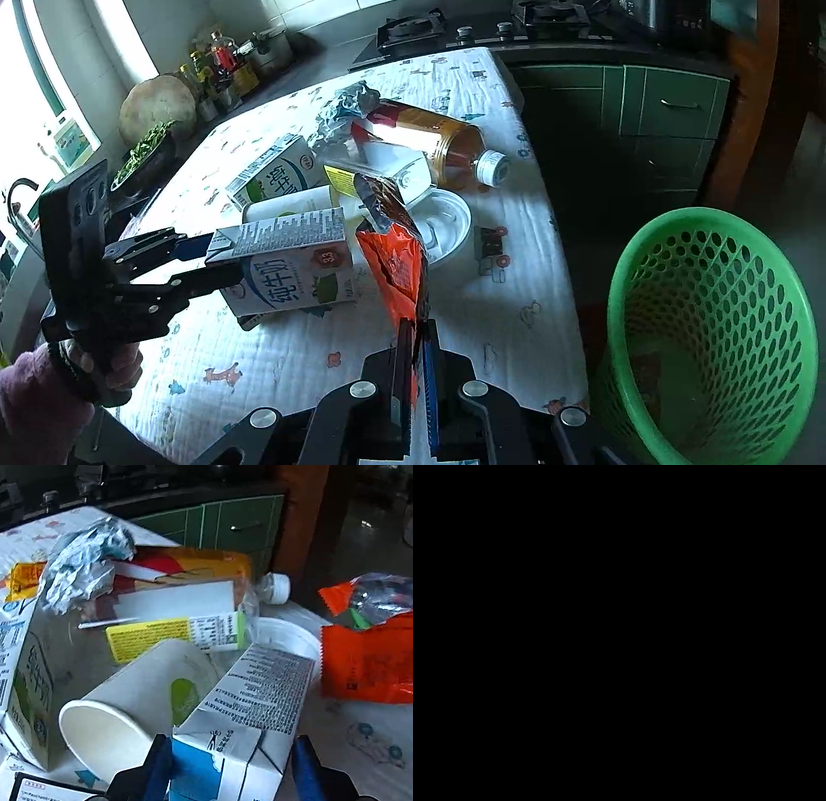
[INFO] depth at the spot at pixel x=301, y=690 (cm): 14
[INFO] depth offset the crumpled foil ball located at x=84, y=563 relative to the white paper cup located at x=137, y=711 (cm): 9
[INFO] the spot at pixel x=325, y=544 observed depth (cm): 124
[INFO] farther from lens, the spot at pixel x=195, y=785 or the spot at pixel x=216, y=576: spot at pixel x=216, y=576
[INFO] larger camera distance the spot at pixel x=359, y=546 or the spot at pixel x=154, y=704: spot at pixel x=359, y=546
